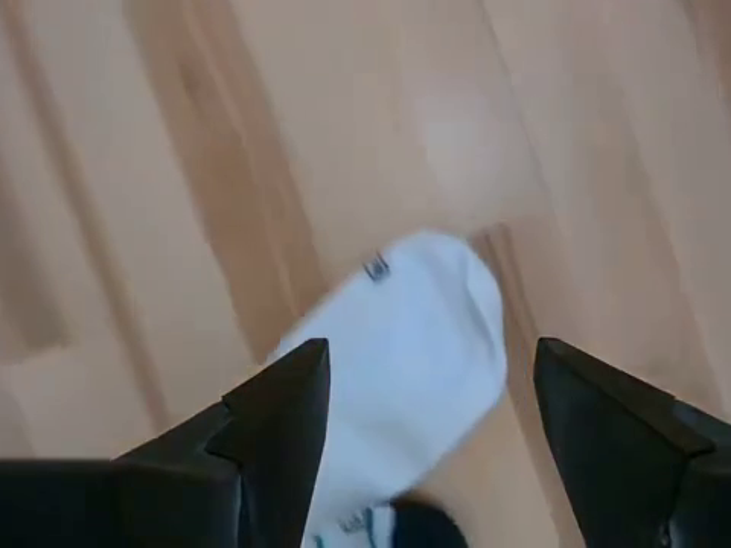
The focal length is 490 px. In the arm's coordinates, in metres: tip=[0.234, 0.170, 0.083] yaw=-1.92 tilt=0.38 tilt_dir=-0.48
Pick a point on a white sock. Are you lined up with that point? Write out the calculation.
White sock: at (401, 366)
Going straight down, the gripper lands at: (395, 327)
Gap right in the image ≈ 0.002 m
Gap up in the image ≈ -0.014 m
Image right, in the arm's axes = (cos(yaw), sin(yaw)) = (cos(-1.92), sin(-1.92)) = (-0.342, -0.940)
Image up, in the arm's axes = (-sin(yaw), cos(yaw)) = (0.940, -0.342)
Move = gap right * image right + gap up * image up = 0.002 * (-0.342, -0.940) + (-0.014) * (0.940, -0.342) = (-0.014, 0.003) m
Target = tip + move = (0.234, 0.170) + (-0.014, 0.003) = (0.220, 0.173) m
Distance to move = sqrt((-0.014)^2 + 0.003^2) = 0.014 m
Lined up (within 0.02 m)? 0.014 < 0.02, so yes
